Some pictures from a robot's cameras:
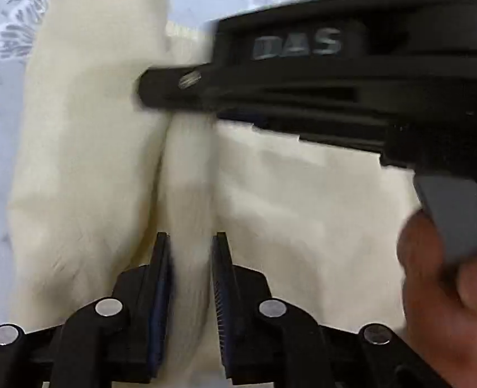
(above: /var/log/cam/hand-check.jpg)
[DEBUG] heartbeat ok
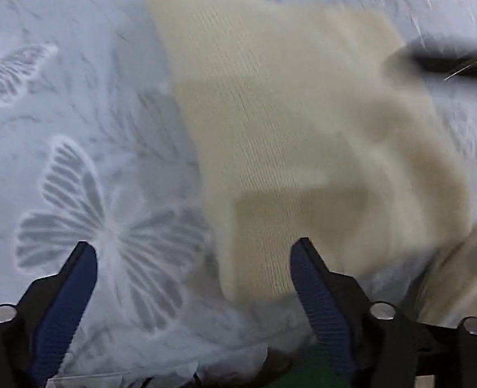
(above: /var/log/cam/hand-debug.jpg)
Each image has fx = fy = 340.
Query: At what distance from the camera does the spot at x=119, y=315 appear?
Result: ~227 mm.
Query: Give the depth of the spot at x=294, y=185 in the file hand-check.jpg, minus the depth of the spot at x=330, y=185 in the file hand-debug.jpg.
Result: 74 mm.
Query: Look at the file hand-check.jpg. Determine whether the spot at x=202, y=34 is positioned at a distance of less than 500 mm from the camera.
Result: Yes.
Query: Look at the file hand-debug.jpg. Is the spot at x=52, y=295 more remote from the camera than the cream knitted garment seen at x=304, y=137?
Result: No.
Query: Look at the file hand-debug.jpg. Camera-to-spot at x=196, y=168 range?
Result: ~276 mm.
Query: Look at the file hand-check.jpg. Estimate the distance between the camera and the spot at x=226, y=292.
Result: ~93 mm.
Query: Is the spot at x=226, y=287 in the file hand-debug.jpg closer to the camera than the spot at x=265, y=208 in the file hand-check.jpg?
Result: Yes.
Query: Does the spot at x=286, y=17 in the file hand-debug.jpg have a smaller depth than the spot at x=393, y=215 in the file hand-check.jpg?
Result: Yes.
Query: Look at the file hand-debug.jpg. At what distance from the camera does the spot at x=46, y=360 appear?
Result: ~67 mm.
